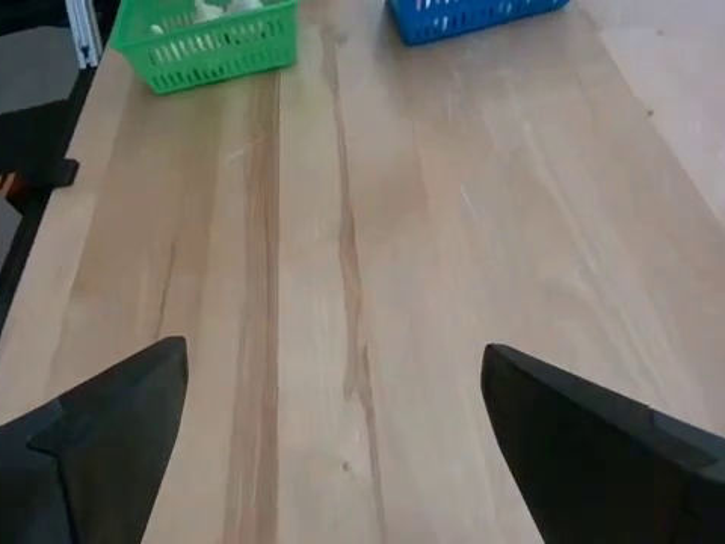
By how much should the gripper move forward to bring its tips level with the green tray seen at [203, 53]?
1. 329 mm
2. 532 mm
1. 329 mm

what's the side-to-side gap from the fingers to the green tray seen at [203, 53]
1. 83 mm to the right
2. 83 mm to the left
2. 83 mm to the left

in my own camera frame should I move up or down so I'm pointing straight at the green tray seen at [203, 53]
1. down
2. up
2. up

